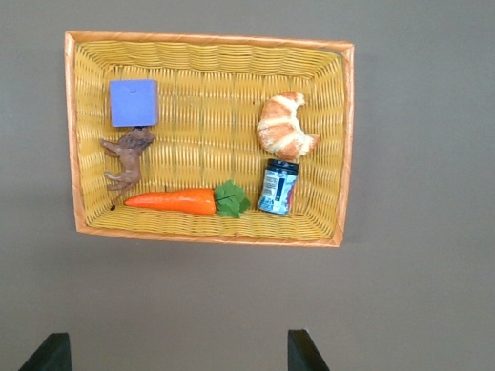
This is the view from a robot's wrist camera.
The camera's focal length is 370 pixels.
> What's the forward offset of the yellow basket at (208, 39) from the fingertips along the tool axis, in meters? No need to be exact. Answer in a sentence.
I'd say 0.36 m.
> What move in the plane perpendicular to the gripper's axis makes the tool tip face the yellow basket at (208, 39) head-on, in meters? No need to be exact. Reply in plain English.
0.02 m to the right and 0.24 m up, then it's aligned.
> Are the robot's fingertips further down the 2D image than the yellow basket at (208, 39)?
Yes.
